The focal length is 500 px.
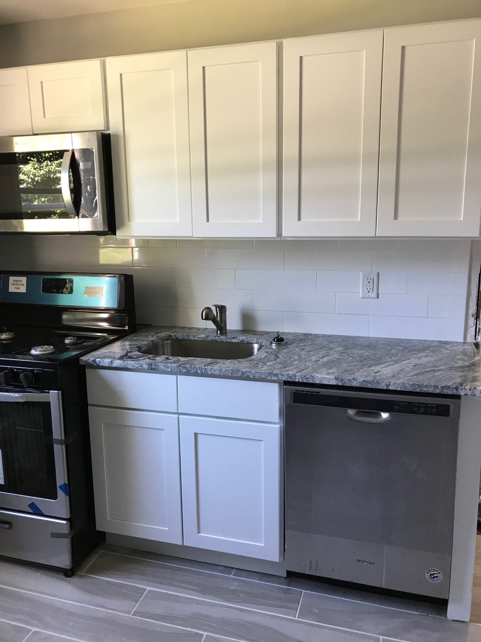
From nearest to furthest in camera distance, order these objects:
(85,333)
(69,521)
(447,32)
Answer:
(447,32) → (69,521) → (85,333)

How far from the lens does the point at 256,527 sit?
2.02 meters

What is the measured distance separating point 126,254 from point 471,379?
1.78m

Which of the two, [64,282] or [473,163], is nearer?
[473,163]

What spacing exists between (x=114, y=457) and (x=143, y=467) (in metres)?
0.14

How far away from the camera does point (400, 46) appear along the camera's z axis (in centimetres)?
182

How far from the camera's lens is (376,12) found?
210 centimetres

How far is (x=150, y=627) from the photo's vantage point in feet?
6.11

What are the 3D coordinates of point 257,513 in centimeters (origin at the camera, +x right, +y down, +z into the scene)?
(7, 77, 201)

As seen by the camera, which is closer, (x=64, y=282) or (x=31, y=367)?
(x=31, y=367)

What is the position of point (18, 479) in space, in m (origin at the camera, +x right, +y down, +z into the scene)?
(-0.95, 0.68, 2.14)

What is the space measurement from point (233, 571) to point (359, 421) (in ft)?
3.03

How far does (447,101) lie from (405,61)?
0.21 metres

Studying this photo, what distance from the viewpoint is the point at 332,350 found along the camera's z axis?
7.00ft

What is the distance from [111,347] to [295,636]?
1354mm

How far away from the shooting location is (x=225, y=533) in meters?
2.07

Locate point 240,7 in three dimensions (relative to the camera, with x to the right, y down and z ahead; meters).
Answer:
(0.00, -1.40, 2.24)

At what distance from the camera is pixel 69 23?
249 cm

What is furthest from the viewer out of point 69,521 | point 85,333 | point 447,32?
point 85,333

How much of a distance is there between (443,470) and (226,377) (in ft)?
2.78

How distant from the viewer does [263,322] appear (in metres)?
2.51

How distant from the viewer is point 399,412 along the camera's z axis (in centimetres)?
174
